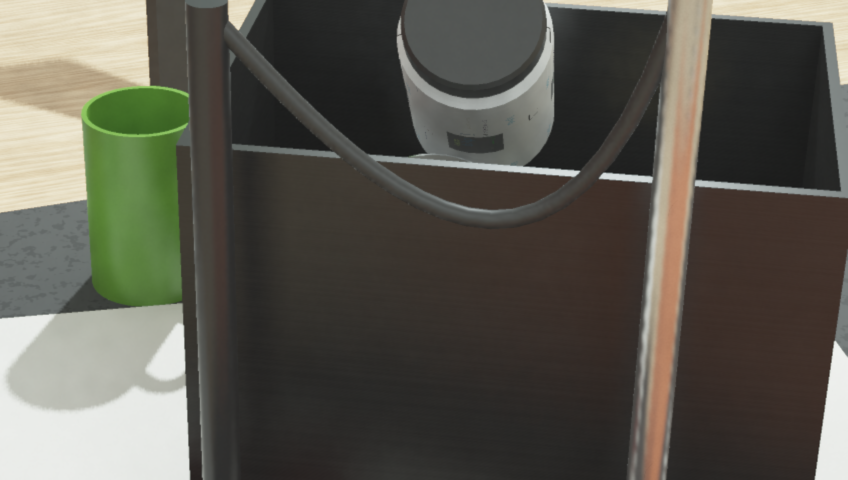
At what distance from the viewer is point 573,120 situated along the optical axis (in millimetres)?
1083

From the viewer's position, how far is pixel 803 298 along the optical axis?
35.27 inches

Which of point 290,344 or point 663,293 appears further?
point 290,344

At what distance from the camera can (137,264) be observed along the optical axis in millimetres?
1193

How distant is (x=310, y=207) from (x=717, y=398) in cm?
20.7

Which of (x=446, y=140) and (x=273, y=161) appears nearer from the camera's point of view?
(x=273, y=161)

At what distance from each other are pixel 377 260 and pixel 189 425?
13.5 centimetres

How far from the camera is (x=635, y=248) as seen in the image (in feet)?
2.94

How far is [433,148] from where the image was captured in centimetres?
103.1

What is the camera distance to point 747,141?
1.08 metres

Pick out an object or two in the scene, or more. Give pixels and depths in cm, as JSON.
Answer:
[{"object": "jar", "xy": [479, 77], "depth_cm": 93.1}]

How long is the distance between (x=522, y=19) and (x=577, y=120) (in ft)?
0.51

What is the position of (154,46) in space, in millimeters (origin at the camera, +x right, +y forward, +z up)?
(-434, 3237, 311)

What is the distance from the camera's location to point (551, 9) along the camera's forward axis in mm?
1054

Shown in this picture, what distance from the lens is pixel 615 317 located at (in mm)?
913

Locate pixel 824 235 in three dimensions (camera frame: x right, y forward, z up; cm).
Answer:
(17.5, 88.0, 0.2)

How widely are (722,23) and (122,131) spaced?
383 millimetres
